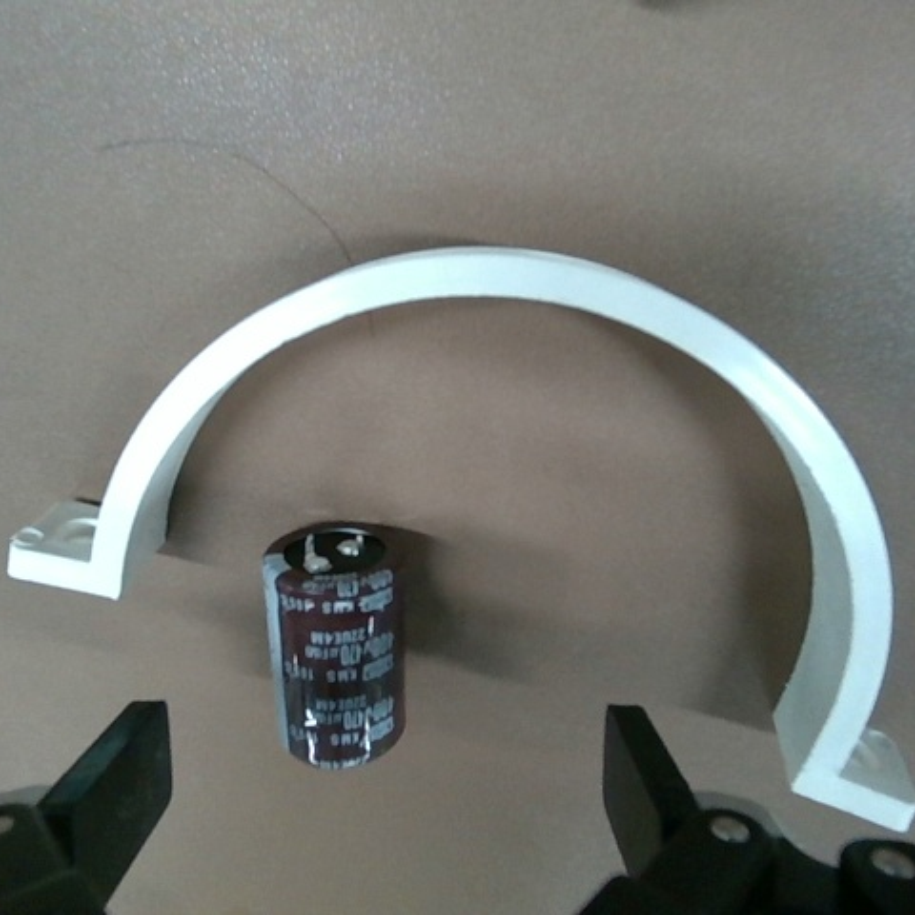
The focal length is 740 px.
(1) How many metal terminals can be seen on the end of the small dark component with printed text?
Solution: Two terminals
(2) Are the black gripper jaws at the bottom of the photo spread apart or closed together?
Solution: The gripper jaws are spread apart.
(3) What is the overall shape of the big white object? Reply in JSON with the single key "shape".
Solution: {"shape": "arch"}
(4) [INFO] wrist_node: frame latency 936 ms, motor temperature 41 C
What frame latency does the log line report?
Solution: 936 ms
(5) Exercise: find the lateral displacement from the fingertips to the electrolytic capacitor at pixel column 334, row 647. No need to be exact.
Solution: 10 millimetres left
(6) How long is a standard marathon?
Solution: A standard marathon is about 42.2 kilometres long.
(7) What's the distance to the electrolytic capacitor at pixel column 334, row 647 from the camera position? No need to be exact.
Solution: Around 150 millimetres
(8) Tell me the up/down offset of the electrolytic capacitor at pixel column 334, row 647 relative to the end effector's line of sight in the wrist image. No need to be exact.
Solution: 27 millimetres up
